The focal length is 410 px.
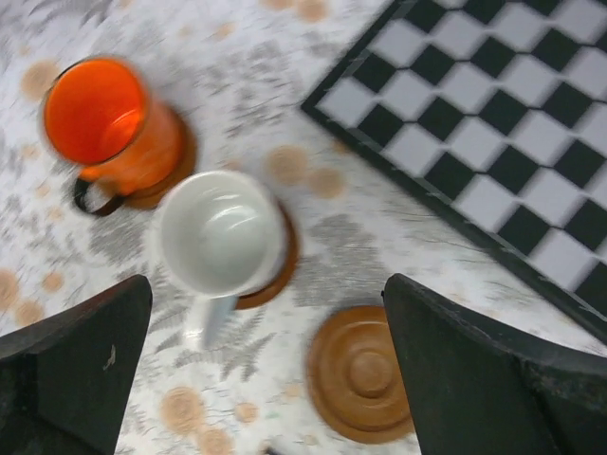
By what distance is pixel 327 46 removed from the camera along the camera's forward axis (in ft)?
1.307

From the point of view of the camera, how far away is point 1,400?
0.205 ft

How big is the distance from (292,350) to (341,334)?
0.046 m

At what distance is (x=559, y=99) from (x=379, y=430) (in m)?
0.310

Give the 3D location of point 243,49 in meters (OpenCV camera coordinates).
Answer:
(-0.060, -0.176, 0.403)

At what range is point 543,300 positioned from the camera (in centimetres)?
33.5

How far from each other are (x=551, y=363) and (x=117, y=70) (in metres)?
0.340

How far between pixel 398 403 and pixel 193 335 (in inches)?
6.96

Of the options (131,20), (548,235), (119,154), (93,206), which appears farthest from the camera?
(131,20)

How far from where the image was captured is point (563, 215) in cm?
34.1

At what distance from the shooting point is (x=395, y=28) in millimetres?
375

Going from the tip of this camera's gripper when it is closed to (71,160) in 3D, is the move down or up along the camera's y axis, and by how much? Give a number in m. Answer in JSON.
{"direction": "up", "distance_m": 0.070}

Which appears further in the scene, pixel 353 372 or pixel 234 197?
pixel 353 372

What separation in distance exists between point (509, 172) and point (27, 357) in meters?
0.360

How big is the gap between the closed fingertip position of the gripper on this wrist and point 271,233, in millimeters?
126

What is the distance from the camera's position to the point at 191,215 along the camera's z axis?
0.304 m

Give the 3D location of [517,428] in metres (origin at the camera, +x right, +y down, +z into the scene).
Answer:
(0.036, 0.034, 0.072)

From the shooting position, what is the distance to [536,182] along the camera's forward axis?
0.347 metres

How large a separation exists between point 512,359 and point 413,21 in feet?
1.216

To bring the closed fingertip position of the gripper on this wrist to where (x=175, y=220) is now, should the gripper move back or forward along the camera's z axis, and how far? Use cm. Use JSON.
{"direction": "forward", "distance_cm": 14.4}

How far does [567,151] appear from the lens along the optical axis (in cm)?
35.0

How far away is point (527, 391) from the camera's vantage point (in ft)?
0.228

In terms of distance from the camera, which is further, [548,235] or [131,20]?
[131,20]

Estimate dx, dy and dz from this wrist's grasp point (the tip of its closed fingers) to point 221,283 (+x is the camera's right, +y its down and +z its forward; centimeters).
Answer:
(-4.6, 2.1, 14.2)

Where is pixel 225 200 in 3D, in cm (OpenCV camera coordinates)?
(-6.1, -2.1, 31.2)

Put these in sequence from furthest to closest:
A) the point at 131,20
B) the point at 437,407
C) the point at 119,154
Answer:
the point at 131,20 → the point at 119,154 → the point at 437,407
